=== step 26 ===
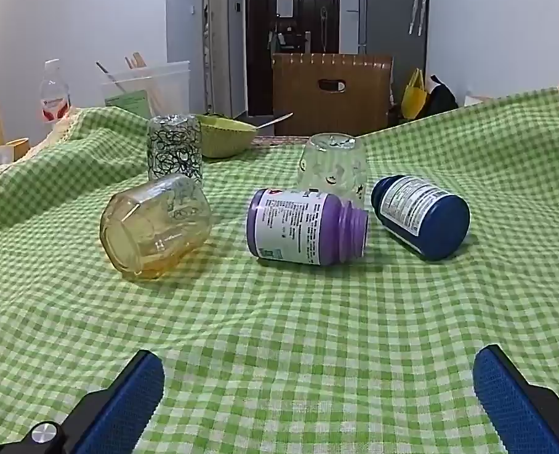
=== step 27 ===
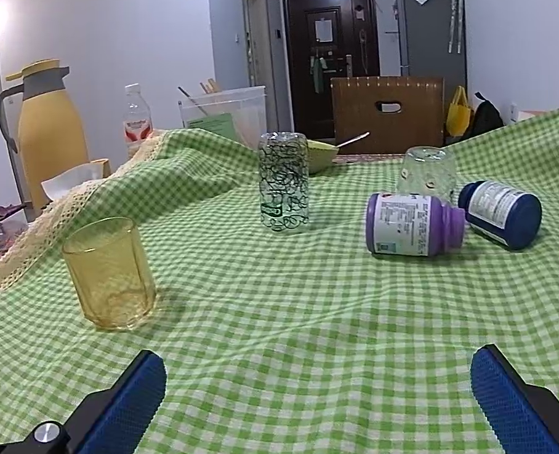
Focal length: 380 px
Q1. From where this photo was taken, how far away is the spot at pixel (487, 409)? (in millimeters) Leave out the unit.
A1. 88

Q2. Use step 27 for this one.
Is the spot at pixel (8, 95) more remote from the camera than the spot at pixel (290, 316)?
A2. yep

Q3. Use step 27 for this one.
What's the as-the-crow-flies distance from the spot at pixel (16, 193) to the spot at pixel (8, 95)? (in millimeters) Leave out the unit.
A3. 2475

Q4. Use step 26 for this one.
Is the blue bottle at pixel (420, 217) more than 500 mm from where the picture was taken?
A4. nope

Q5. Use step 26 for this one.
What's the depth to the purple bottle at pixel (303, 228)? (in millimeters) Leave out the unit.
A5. 309

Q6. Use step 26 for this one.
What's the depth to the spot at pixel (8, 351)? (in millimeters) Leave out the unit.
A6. 241

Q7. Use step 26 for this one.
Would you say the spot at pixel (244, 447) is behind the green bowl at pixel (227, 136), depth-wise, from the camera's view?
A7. nope

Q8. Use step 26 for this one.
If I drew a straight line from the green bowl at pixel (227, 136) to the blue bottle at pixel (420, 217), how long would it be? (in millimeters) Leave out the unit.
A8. 397

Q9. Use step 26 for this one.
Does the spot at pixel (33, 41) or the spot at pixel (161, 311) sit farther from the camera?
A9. spot at pixel (33, 41)

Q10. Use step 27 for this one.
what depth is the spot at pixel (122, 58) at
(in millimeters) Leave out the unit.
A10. 2873

